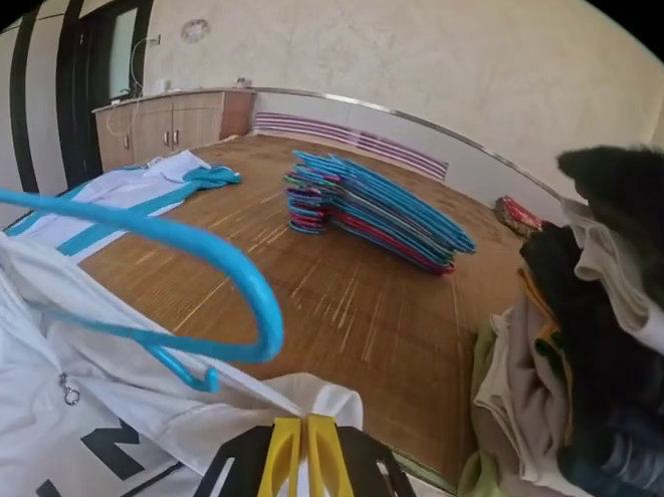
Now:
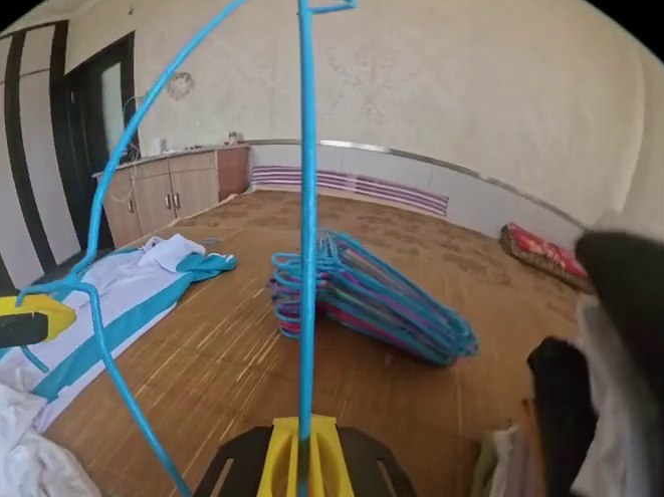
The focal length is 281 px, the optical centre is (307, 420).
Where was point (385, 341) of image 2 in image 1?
[387, 247]
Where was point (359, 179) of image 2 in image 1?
[362, 135]
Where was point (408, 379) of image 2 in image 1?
[408, 276]
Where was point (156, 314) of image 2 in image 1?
[163, 207]
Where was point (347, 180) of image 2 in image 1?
[350, 134]
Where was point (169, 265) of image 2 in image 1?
[174, 176]
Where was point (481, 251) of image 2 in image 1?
[475, 213]
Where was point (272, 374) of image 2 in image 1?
[282, 251]
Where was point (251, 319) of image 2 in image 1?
[259, 216]
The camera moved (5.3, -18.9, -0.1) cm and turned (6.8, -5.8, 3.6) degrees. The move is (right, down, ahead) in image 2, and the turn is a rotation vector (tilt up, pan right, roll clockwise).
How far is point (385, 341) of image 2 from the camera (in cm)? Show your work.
In image 1: (387, 247)
Lens distortion: too large to triangulate
Depth by eye ≈ 64.5 cm
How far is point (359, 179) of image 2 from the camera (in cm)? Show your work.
In image 1: (362, 135)
Lens distortion: too large to triangulate
Depth by eye ≈ 171.1 cm
